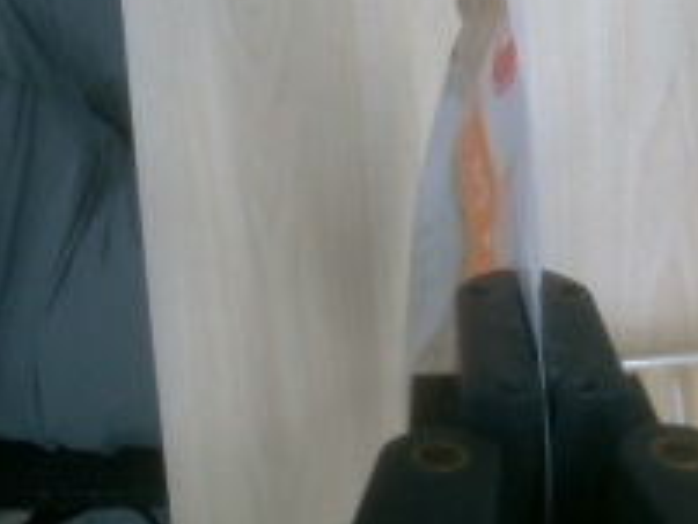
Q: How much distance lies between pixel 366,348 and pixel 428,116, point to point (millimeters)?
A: Around 116 millimeters.
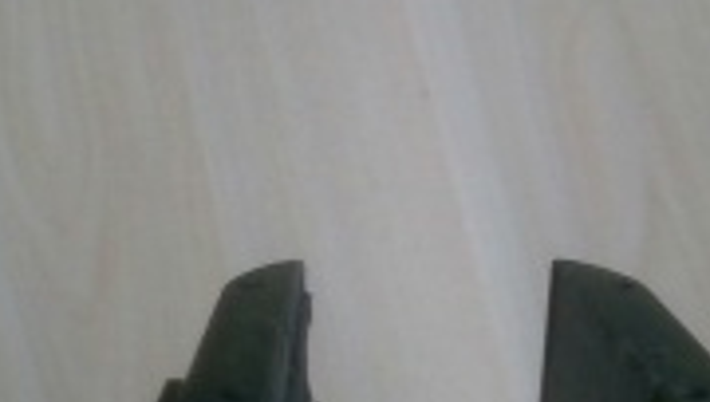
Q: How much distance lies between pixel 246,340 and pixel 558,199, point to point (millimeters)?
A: Around 230 millimeters.
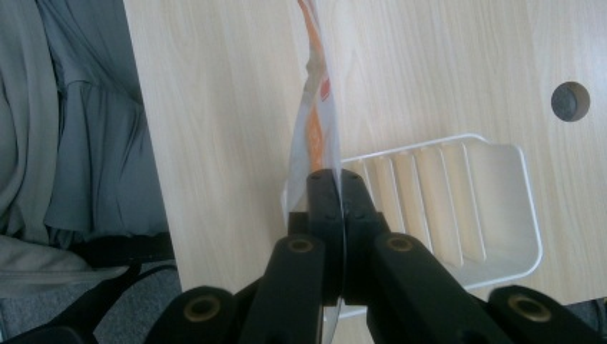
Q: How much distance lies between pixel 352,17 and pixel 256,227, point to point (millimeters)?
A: Around 279 millimeters.
